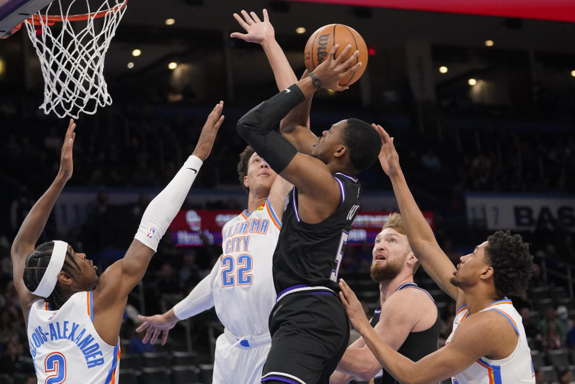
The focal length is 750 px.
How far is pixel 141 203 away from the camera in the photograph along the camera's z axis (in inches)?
566

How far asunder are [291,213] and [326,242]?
23cm

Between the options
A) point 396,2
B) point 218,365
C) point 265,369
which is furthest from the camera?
point 396,2

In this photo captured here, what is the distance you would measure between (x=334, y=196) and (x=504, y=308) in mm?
1012

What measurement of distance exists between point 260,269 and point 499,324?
5.10 ft

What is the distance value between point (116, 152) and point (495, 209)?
9810 millimetres

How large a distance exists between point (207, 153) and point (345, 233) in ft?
2.95

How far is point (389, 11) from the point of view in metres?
21.5

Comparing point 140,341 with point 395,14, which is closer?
point 140,341

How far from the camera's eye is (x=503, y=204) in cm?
1989

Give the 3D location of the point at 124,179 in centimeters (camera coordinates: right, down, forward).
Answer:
(-342, -27, 1586)

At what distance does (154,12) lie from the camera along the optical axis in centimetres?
2033

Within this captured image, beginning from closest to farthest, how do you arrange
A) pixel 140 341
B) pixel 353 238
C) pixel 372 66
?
1. pixel 140 341
2. pixel 353 238
3. pixel 372 66

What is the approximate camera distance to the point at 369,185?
60.4 ft

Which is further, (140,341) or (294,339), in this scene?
(140,341)

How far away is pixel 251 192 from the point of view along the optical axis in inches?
198

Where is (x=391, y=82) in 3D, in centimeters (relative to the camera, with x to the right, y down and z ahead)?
(346, -364, 2509)

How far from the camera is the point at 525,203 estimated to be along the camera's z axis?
799 inches

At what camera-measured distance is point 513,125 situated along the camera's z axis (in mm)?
23875

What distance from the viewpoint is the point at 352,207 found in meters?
3.82

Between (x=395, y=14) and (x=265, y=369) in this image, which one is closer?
(x=265, y=369)

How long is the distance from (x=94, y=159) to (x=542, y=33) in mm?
15107

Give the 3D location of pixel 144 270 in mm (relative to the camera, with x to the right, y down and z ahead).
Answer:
(-726, 399, 3814)
